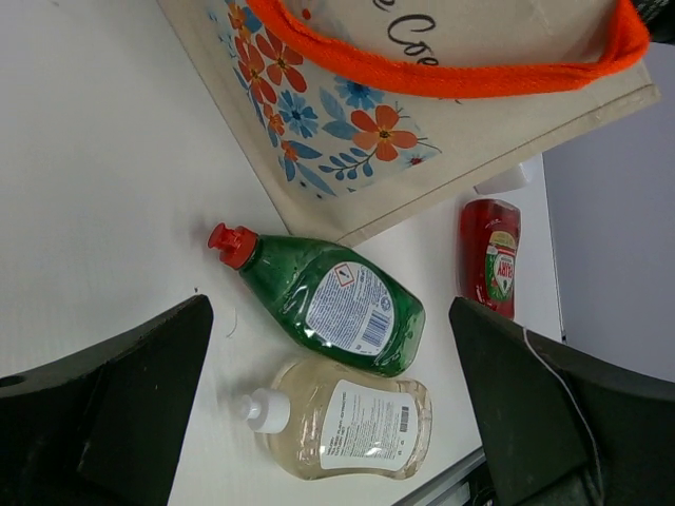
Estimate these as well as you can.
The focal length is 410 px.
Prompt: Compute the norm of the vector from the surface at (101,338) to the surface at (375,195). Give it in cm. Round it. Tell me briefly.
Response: 20 centimeters or so.

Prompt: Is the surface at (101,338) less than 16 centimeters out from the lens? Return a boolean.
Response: false

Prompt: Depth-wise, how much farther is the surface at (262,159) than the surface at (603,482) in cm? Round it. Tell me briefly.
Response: 27 centimeters behind.

